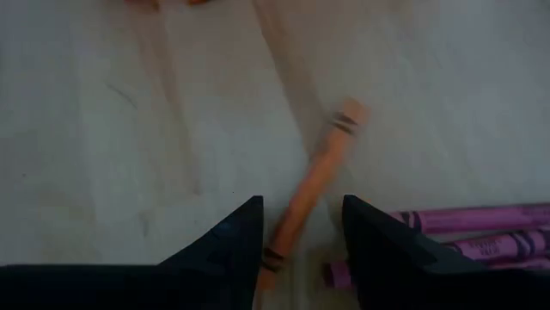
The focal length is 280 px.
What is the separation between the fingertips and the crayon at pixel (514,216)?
approx 3.1 in
